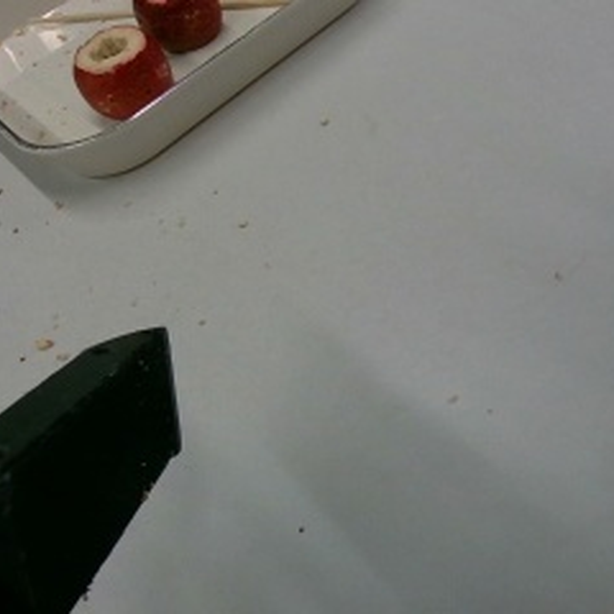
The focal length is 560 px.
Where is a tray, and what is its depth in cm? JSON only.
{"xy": [1, 57], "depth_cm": 23.8}
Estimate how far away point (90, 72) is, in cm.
17.7
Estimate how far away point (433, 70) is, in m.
0.180
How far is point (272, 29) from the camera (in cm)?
18.3
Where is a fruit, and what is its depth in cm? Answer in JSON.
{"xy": [121, 62], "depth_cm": 17.7}
